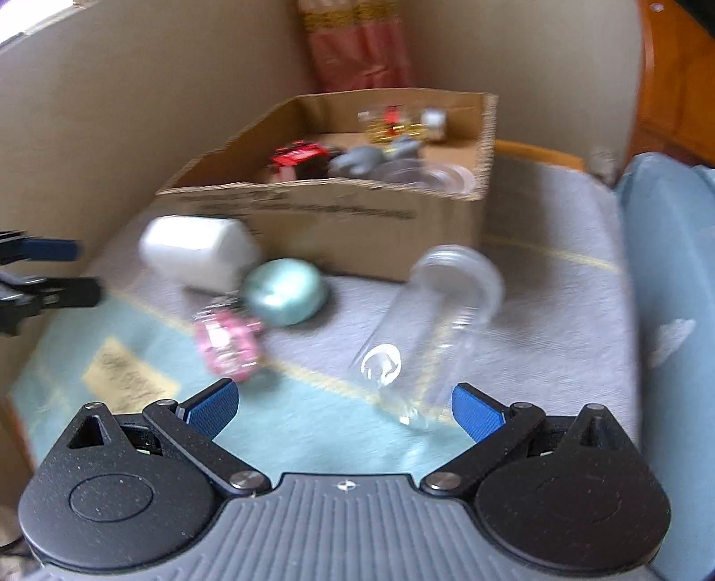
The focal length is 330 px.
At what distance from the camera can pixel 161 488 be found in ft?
0.152

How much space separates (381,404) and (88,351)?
279 mm

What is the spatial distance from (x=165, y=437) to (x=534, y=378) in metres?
0.186

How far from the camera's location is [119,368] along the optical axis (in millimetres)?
231

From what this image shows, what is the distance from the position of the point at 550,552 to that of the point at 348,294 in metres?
0.211

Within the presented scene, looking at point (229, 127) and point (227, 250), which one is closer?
point (227, 250)

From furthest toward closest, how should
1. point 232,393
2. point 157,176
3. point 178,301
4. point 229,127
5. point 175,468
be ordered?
1. point 229,127
2. point 157,176
3. point 178,301
4. point 232,393
5. point 175,468

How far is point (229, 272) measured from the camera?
0.733 ft

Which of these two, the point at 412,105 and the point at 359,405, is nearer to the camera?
the point at 359,405

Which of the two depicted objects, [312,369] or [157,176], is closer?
[312,369]

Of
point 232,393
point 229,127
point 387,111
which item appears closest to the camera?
point 232,393

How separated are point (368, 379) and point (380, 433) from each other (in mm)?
35

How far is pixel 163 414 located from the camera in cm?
8.0

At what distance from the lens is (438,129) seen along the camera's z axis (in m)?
0.313

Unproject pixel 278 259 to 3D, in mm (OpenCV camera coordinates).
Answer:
(-53, -37, 256)

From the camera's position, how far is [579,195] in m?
0.268

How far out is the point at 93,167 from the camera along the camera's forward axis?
0.360m

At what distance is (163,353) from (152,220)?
0.232 metres

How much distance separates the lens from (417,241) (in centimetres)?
19.1

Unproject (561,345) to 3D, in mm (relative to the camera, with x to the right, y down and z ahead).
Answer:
(137, 24, 178)

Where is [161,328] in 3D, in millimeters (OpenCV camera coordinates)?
(-154, 18, 250)

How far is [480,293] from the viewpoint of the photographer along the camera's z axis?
169mm

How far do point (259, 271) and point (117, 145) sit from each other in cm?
39.7
